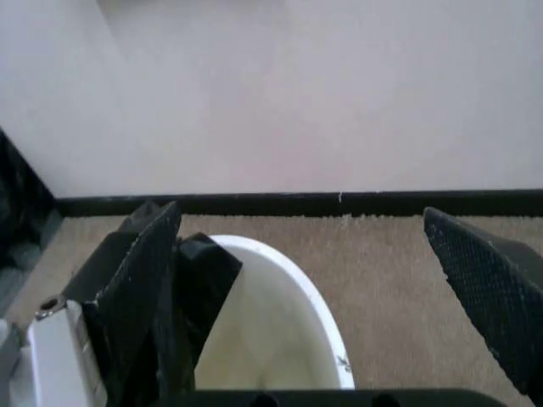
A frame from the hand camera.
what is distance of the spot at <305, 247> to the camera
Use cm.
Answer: 61.1 centimeters.
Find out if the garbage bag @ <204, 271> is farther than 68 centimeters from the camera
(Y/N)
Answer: N.
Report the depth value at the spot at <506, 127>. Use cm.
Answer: 44.5 centimeters.
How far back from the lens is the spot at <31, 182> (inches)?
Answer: 28.9 inches.
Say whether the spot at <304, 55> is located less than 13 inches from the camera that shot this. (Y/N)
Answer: N.
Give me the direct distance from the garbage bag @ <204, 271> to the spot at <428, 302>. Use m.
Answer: 0.426 meters.
